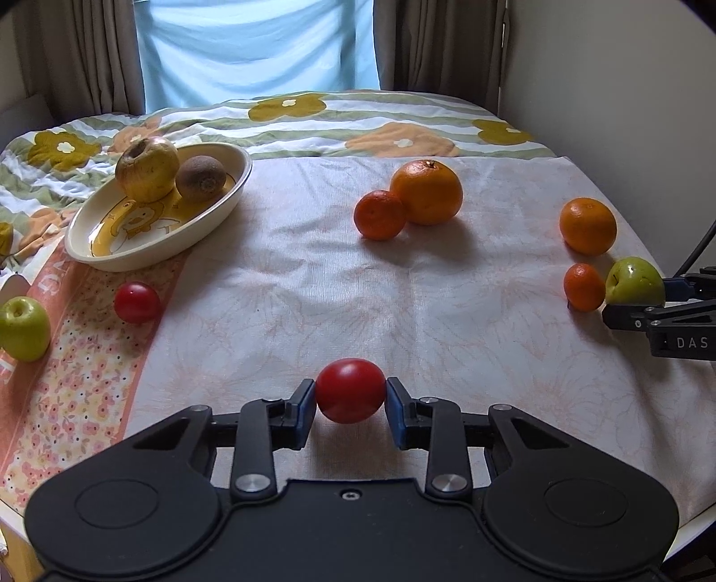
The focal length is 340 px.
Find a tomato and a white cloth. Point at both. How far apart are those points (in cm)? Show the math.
Tomato: at (351, 384), depth ≈ 13.8 cm
White cloth: at (458, 308), depth ≈ 21.3 cm
Difference across the image ≈ 7.8 cm
Depth difference = 21.3 - 13.8 = 7.5 cm
Straight-line distance = √(difference across the image² + depth difference²) = √(7.8² + 7.5²) = 10.8 cm
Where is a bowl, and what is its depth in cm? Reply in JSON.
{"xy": [115, 233], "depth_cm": 26.5}
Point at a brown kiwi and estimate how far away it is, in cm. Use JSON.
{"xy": [202, 174], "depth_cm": 26.5}
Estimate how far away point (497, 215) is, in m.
0.281
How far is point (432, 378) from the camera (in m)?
0.182
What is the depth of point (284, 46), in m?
1.130
